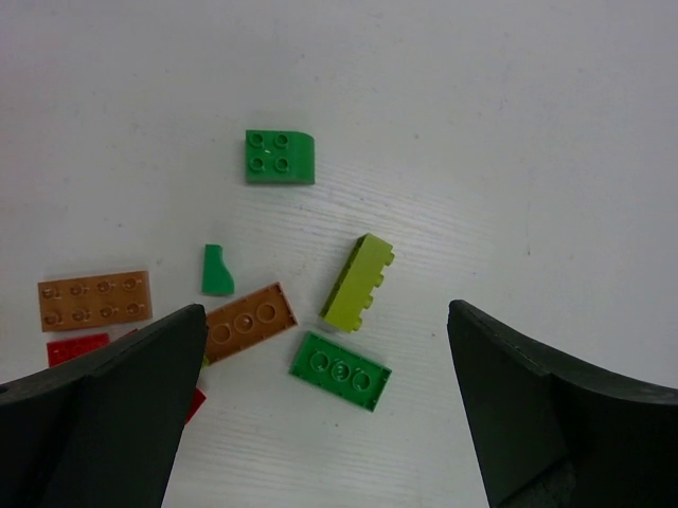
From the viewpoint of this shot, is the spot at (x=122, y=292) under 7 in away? Nope
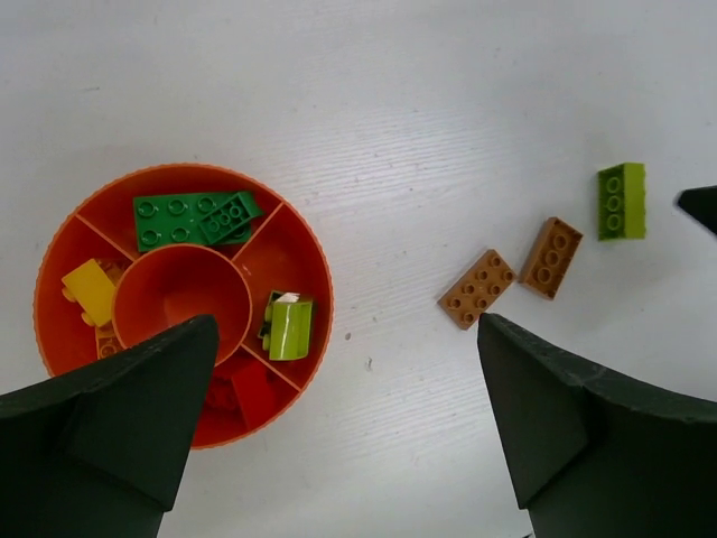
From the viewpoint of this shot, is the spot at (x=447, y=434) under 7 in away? Nope
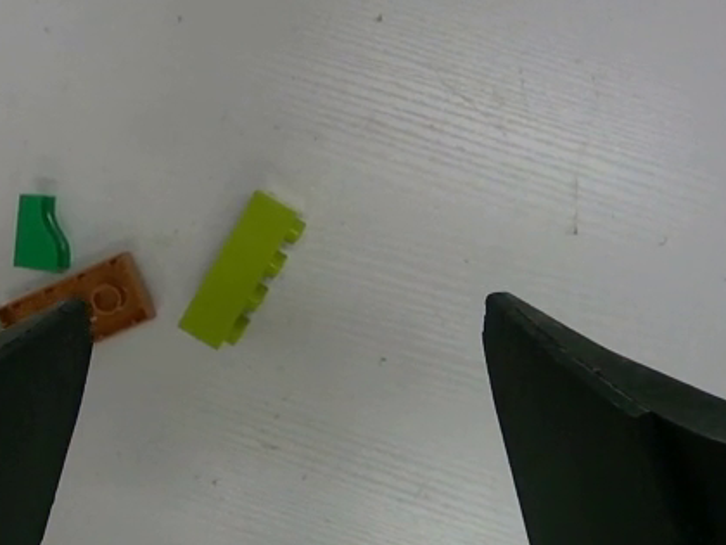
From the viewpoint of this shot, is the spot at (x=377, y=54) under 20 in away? Yep
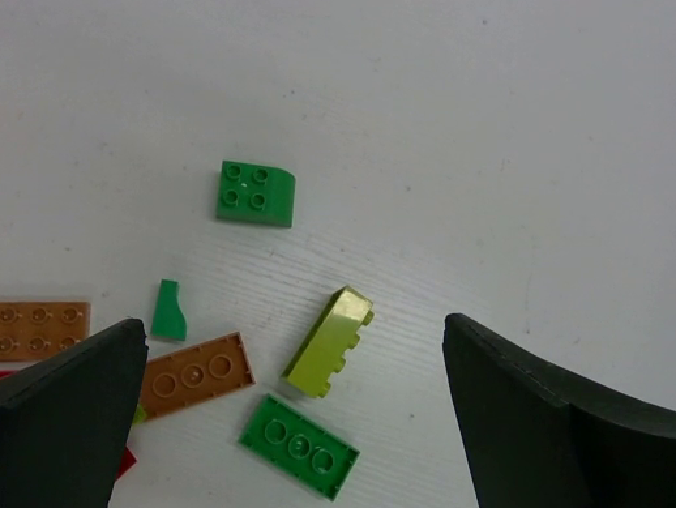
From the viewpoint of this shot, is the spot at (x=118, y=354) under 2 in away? Nope
